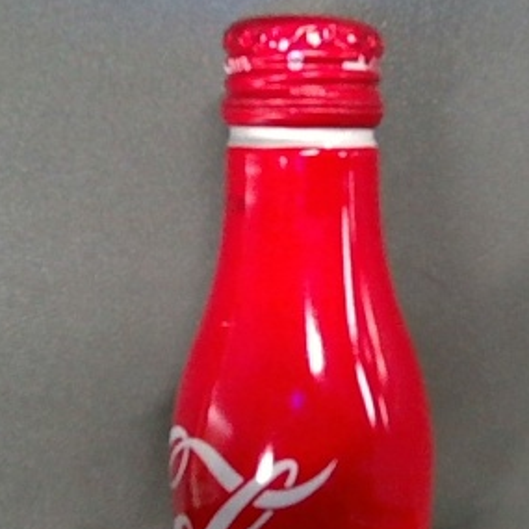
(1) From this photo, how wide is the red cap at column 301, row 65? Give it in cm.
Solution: That'd be about 1.8 centimeters.
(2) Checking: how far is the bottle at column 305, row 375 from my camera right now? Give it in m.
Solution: I'd say 0.115 meters.
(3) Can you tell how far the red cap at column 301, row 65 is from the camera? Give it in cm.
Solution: Maybe 11.5 centimeters.
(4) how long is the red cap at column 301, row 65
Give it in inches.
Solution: Somewhere around 1.0 inches.
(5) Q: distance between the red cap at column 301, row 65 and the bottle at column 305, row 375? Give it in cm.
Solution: 5.0 centimeters
